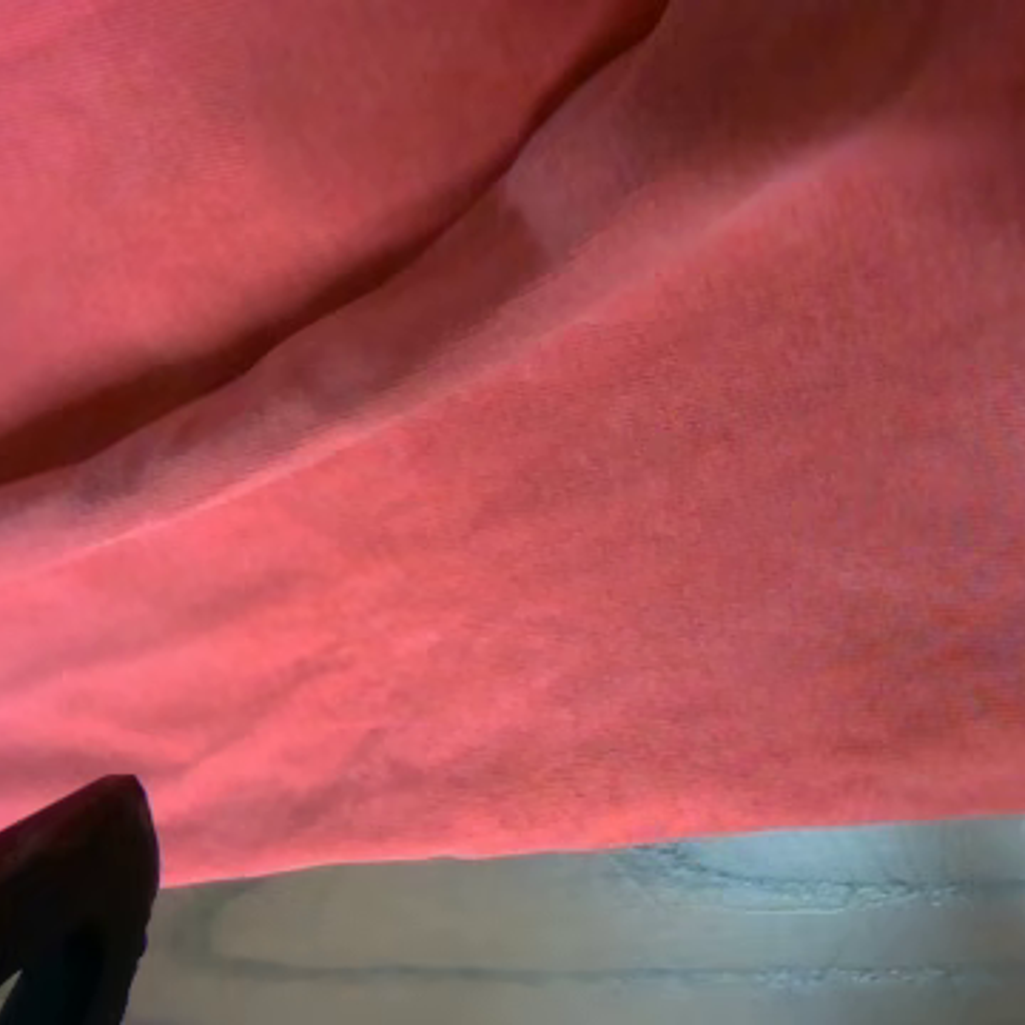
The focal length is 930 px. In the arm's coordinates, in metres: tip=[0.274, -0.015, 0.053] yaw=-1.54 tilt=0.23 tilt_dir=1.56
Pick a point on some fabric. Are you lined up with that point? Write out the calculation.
Fabric: at (479, 425)
Going straight down, the gripper lands at: (694, 563)
Offset right in the image ≈ -0.036 m
Offset up in the image ≈ 0.020 m
Image right, in the arm's axes = (cos(yaw), sin(yaw)) = (cos(-1.54), sin(-1.54)) = (0.031, -1.000)
Image up, in the arm's axes = (-sin(yaw), cos(yaw)) = (1.000, 0.031)
Move = offset right · image right + offset up · image up = -0.036 · (0.031, -1.000) + 0.020 · (1.000, 0.031) = (0.019, 0.037) m
Target = tip + move = (0.274, -0.015) + (0.019, 0.037) = (0.293, 0.022) m
Length of the move = √(0.019² + 0.037²) = 0.042 m
Lined up (within 0.02 m)? 0.042 ≥ 0.02, so no
